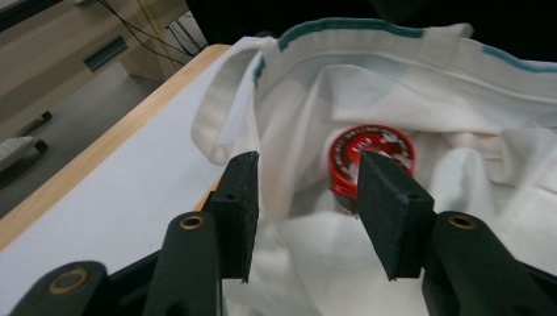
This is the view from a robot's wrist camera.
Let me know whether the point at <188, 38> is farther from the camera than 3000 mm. No
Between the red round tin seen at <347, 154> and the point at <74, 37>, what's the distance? 1416 mm
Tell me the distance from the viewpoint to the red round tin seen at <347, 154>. 216 mm
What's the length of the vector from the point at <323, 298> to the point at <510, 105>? 226 mm
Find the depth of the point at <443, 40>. 233 mm
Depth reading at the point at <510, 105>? 244 mm
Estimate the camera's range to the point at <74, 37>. 1183 mm
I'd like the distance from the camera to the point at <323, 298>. 209 mm
